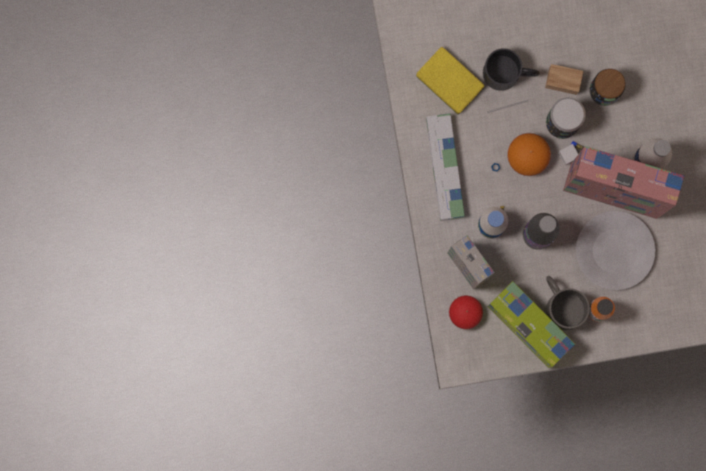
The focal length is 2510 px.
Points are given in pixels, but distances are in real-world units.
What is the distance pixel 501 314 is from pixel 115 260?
1.172 m

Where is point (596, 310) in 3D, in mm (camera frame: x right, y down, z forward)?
(461, 143, 4741)

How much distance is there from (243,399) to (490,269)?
106.8cm

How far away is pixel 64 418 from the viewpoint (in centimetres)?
556.6

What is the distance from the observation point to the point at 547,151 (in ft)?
15.792

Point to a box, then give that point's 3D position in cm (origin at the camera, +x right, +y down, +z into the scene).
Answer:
[531,324], at (33.8, 16.9, 475.4)

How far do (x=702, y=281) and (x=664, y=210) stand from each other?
228 millimetres

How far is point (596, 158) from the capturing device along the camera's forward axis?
15.076 feet

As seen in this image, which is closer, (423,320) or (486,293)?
(486,293)

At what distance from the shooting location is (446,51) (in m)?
4.859

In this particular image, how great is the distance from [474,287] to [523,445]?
2.848 ft

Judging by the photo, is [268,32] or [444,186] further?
[268,32]

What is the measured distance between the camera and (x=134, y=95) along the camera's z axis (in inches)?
221.57

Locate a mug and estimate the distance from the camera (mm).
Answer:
(566, 307), 4847 mm

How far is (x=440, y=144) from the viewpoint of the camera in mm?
4835

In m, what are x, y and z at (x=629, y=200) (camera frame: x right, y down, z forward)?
(0.520, -0.066, 4.717)

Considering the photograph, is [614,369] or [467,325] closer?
[467,325]

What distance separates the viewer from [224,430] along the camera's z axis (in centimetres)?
556.6

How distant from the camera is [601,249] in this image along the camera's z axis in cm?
485.7
